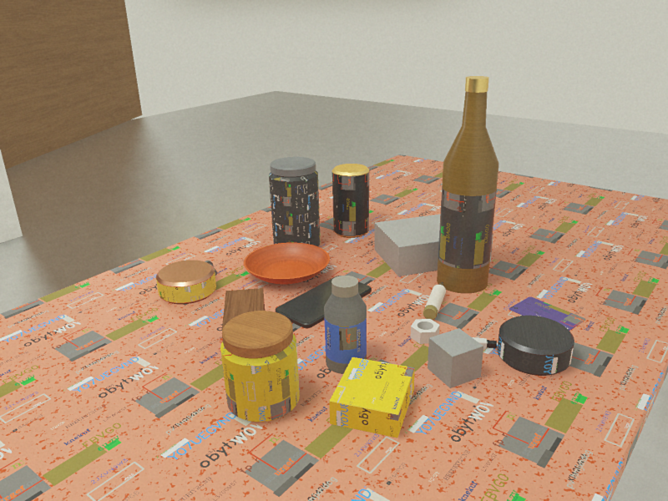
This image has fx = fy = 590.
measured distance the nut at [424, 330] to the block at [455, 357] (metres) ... 0.099
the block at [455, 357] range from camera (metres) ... 0.640
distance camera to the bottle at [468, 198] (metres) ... 0.798
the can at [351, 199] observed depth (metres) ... 1.024
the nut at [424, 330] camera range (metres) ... 0.736
